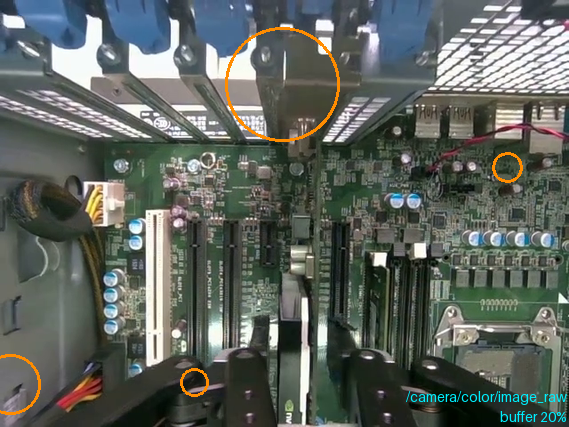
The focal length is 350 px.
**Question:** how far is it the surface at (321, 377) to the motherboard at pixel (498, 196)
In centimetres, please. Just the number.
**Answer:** 14.7

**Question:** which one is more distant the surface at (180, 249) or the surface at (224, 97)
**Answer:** surface at (180, 249)

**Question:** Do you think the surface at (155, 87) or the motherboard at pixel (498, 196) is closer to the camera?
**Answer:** surface at (155, 87)

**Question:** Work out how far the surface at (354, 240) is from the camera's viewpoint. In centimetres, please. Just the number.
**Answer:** 20.2

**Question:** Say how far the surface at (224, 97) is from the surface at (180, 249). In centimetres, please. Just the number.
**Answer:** 11.0

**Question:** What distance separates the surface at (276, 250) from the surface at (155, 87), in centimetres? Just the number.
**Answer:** 11.8

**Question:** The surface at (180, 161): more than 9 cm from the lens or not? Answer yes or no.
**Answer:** Yes.

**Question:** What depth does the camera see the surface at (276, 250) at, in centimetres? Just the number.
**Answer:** 20.1

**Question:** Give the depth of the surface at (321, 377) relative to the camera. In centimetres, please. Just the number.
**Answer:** 20.5

